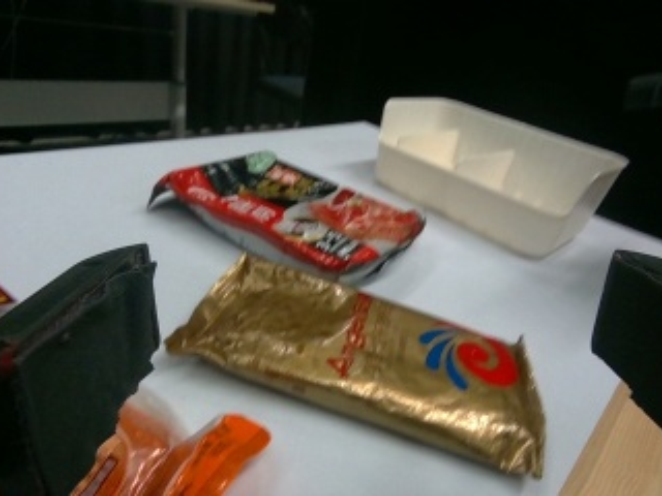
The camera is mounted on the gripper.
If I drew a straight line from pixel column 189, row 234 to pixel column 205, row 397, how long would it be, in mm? 164
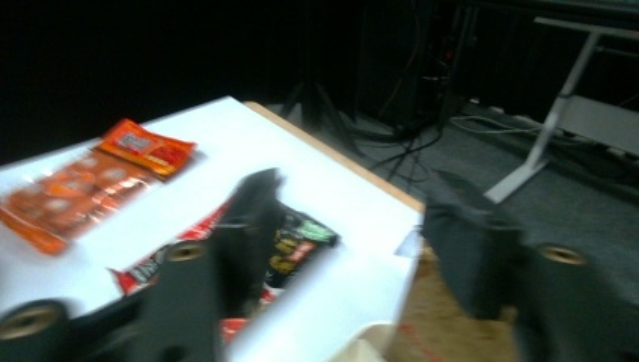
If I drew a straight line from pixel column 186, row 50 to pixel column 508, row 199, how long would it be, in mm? 1465
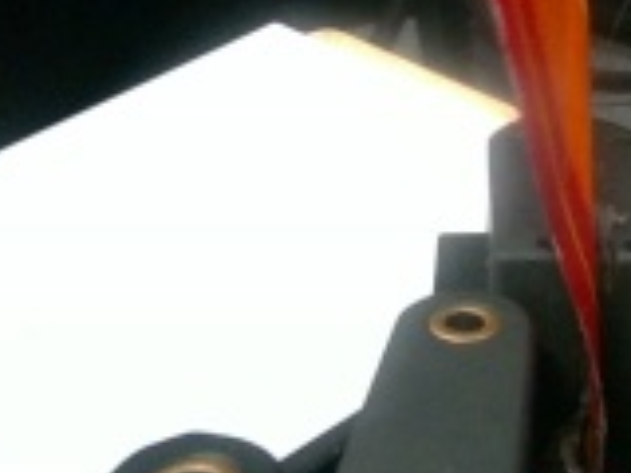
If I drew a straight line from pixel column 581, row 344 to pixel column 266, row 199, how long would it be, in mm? 537
